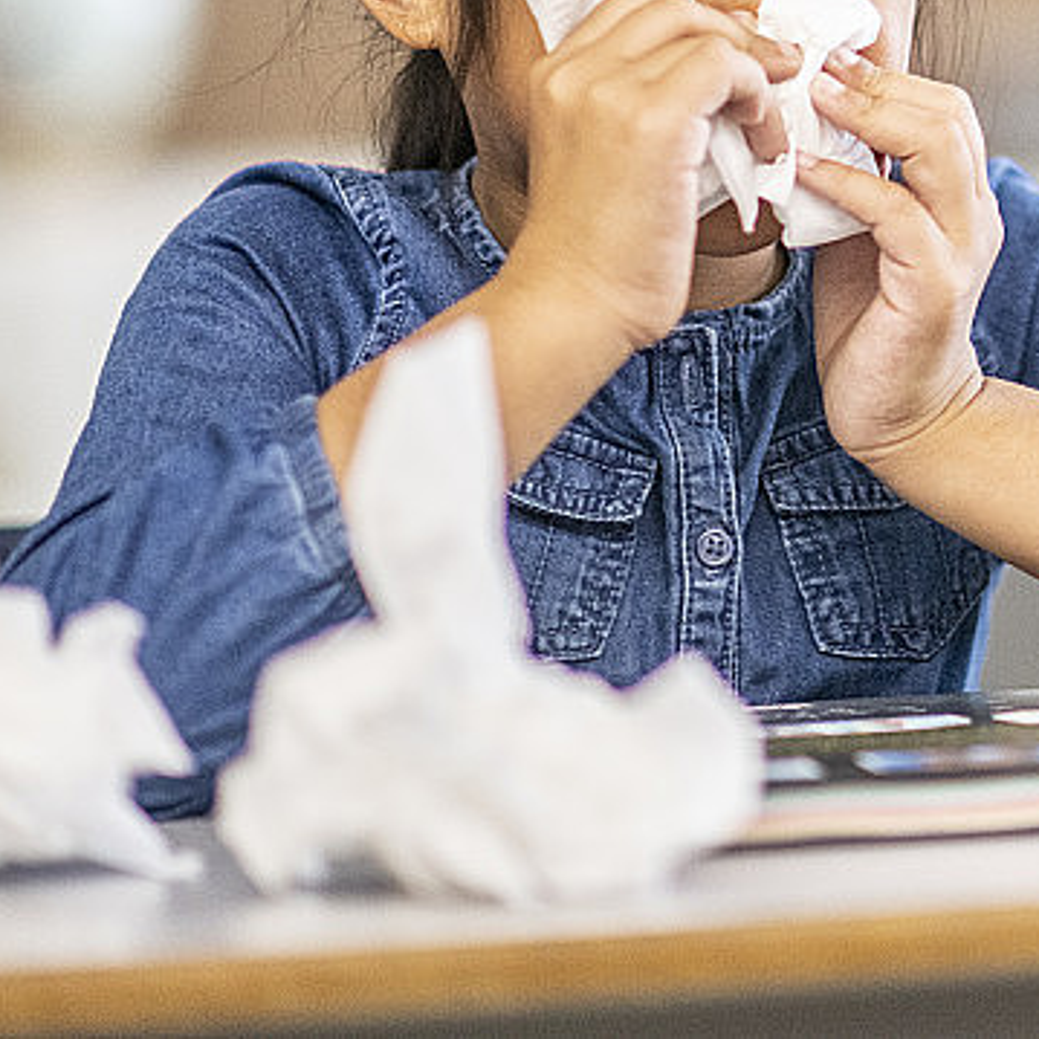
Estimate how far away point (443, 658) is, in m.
1.708
